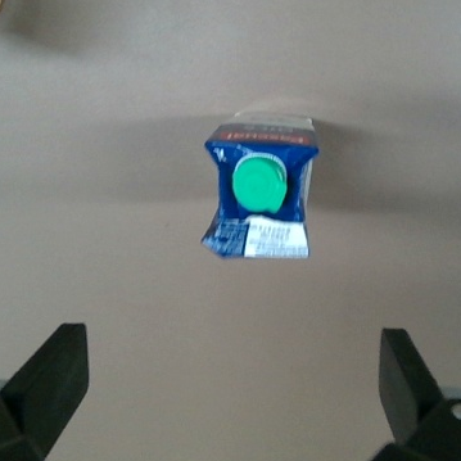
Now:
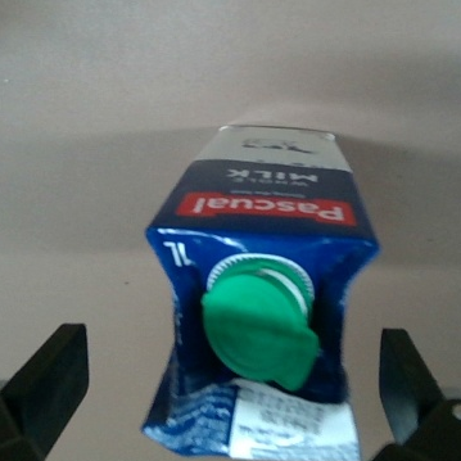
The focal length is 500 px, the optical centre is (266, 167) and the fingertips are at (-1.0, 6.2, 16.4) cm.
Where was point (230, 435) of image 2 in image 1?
[245, 245]
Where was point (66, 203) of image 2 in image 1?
[128, 167]
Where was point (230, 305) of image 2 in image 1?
[246, 175]
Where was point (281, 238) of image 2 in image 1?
[271, 147]
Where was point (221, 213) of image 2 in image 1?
[241, 139]
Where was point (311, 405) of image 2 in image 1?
[285, 227]
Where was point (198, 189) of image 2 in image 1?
[227, 132]
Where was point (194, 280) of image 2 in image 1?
[227, 169]
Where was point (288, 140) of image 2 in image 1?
[279, 117]
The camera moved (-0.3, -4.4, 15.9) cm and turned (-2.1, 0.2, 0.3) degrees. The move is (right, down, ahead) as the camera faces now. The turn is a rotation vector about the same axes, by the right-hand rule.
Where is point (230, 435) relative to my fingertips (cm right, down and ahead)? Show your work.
In image 1: (245, 245)
Lens distortion: small
Corrected for the turn = (245, 245) rotated by (2.1, -0.2, -0.3) degrees = (244, 226)
Shift in y = 226 − 435 = -209 px
Pixels from centre = 226 − 167 = 59 px
Depth = (focal length × move down − pixels from centre × move ahead) ÷ shift = (500 × (-4.4) − 59 × 15.9) ÷ (-209) = (-2200 − 938.1) ÷ (-209) = -3138.1 ÷ (-209) = 15.0 cm
Right of the camera = (x − centre x) × depth ÷ focal length = (230 − 266) × 15.0 ÷ 500 = -1.1 cm
Down from the camera = (y − centre y) × depth ÷ focal length = (435 − 167) × 15.0 ÷ 500 = 8.0 cm
Offset = (right, down, depth) − fingertips = (-1.1, 8.0, 15.0) − (-1.0, 6.2, 16.4) = (-0.1, 1.8, -1.4) cm
Would the fingertips close on that exact spot? maybe
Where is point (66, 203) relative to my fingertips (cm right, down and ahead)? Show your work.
In image 1: (128, 167)
Lens distortion: small
Corrected for the turn = (128, 167) rotated by (2.1, -0.2, -0.3) degrees = (126, 149)
Shift in x = 126 − 66 = 60 px
Pixels from centre = 126 − 266 = -140 px
Depth = (focal length × move right − pixels from centre × move ahead) ÷ shift = (500 × (-0.3) − (-140) × 15.9) ÷ 60 = (-150 − (-2226)) ÷ 60 = 2076 ÷ 60 = 34.6 cm
Right of the camera = (x − centre x) × depth ÷ focal length = (66 − 266) × 34.6 ÷ 500 = -13.8 cm
Down from the camera = (y − centre y) × depth ÷ focal length = (203 − 167) × 34.6 ÷ 500 = 2.5 cm
Offset = (right, down, depth) − fingertips = (-13.8, 2.5, 34.6) − (-1.0, 6.2, 16.4) = (-12.8, -3.7, 18.2) cm
Would the fingertips close on that exact spot? no
